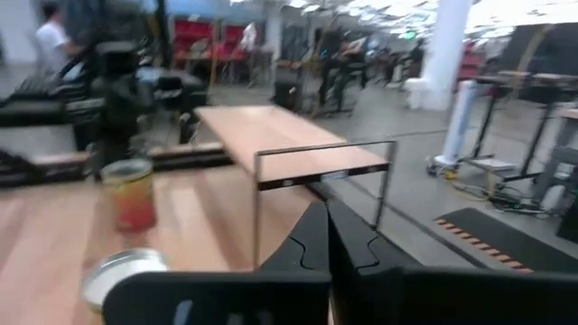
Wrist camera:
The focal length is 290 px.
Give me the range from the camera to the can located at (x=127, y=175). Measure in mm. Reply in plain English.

The z-distance from the camera to the can located at (x=127, y=175) is 433mm.

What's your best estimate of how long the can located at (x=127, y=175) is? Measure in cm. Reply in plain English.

Based on the photo, the length of the can located at (x=127, y=175) is estimated at 11cm.

